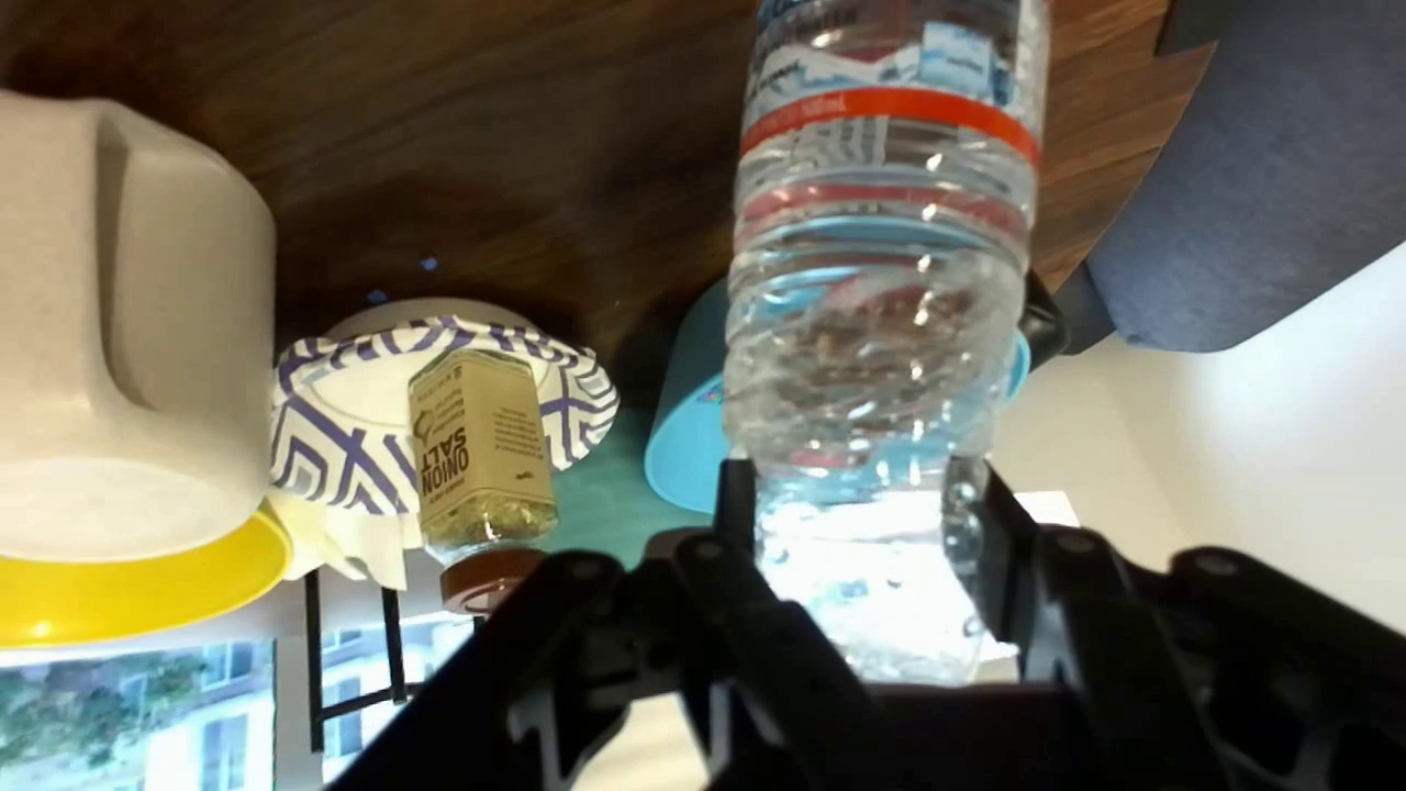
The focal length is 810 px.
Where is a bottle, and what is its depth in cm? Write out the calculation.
Location: (895, 84)
Opposite edges: (728, 320), (1014, 345)
Apparent size = sqrt((1014 - 728)**2 + (345 - 320)**2) = 287 px
Real size ~ 5.7 cm
Depth = focal length * real size / apparent size = 810 * 5.7 / 287 = 16.1 cm
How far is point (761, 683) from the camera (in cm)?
8.9
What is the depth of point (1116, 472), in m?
1.229
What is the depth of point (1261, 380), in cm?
114.2
